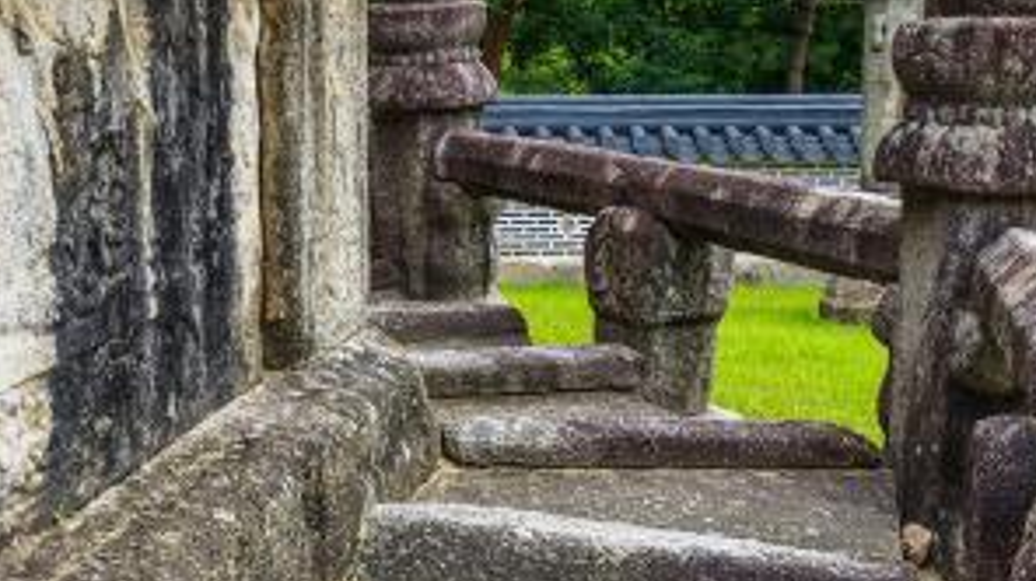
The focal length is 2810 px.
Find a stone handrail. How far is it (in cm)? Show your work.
Position in the image: (687, 201)
Edge pixels: (439, 152), (897, 243)
Size in pixels = sqrt((897 - 439)^2 + (243 - 152)^2) = 467 px
Real size: about 82.6 cm
Depth = focal length * real size / size in pixels = 2810 * 82.6 / 467 = 497.0 cm
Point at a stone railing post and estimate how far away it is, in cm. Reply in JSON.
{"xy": [946, 351], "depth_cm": 393.7}
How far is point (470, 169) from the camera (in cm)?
552.2
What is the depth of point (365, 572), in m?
3.256
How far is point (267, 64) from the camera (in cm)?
322.2
